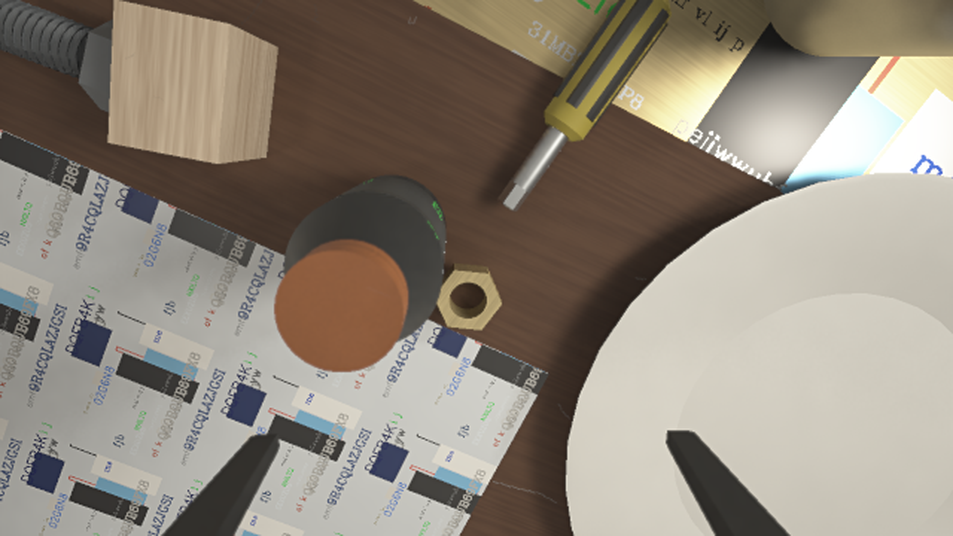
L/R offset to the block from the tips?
0.092 m left
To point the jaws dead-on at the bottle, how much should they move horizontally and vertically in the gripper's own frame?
0.026 m left, 0.041 m up
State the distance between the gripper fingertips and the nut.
0.112 m
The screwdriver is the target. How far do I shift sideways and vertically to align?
0.046 m right, 0.084 m up
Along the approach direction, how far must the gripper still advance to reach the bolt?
0.096 m
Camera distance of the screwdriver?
0.211 m
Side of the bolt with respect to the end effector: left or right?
left
